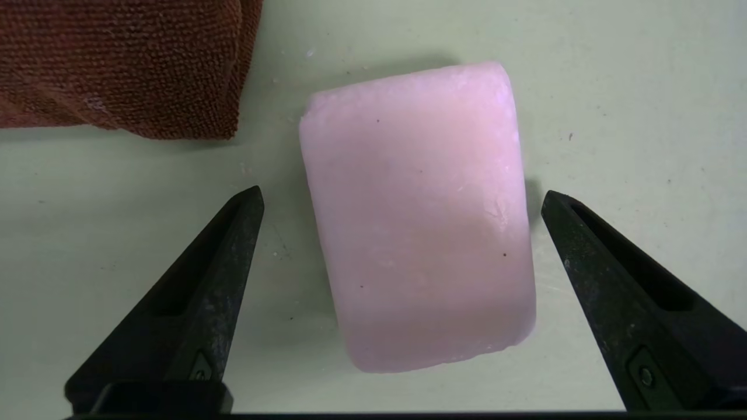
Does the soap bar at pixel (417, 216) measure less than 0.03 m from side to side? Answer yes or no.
No.
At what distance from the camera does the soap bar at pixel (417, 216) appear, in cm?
10.3
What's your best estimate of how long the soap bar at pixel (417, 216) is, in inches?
3.3
